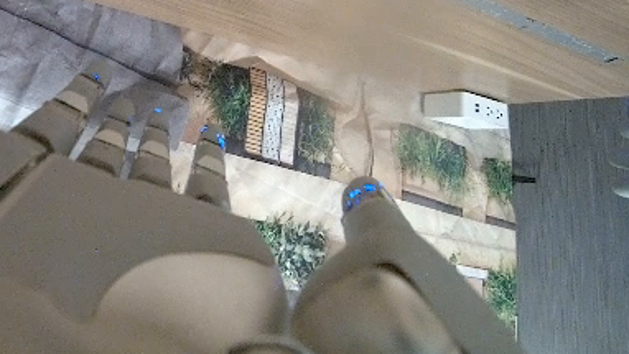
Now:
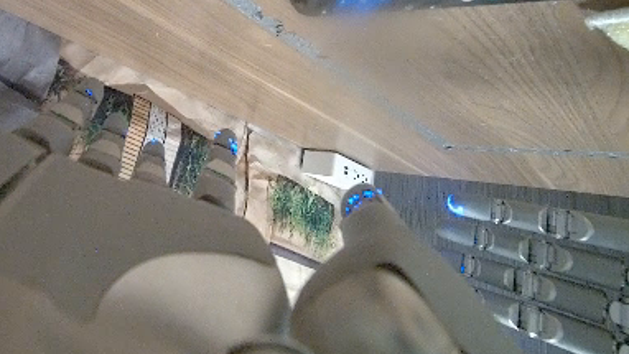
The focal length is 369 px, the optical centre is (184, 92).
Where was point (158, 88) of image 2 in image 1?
[270, 57]
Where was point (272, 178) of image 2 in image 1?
[394, 127]
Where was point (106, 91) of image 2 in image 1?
[226, 68]
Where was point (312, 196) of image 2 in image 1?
[439, 141]
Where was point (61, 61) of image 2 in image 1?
[185, 48]
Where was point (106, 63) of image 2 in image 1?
[221, 43]
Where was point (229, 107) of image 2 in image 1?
[341, 63]
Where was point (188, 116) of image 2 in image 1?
[301, 78]
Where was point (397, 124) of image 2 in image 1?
[544, 44]
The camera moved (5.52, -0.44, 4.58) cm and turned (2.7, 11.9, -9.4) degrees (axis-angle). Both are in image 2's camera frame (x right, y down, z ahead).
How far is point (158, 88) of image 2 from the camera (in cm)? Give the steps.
In image 1: (270, 57)
Lens distortion: small
Corrected for the turn = (270, 57) rotated by (-2.7, -11.9, 9.4) degrees = (195, 83)
Disparity in x = 195 - 158 = 37 px
Pixels from centre = 195 - 184 = 11 px
Depth = (focal length · move right - pixels from centre · move ahead) / disparity = (369 · 5.52 - 11 · 4.58) / 37 = (2036.88 - 50.38) / 37 = 1986.5 / 37 = 53.7 cm
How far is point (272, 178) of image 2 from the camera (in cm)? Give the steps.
In image 1: (394, 127)
Lens distortion: small
Corrected for the turn = (394, 127) rotated by (-2.7, -11.9, 9.4) degrees = (295, 166)
Disparity in x = 295 - 272 = 23 px
Pixels from centre = 295 - 184 = 111 px
Depth = (focal length · move right - pixels from centre · move ahead) / disparity = (369 · 5.52 - 111 · 4.58) / 23 = (2036.88 - 508.38) / 23 = 1528.5 / 23 = 66.5 cm
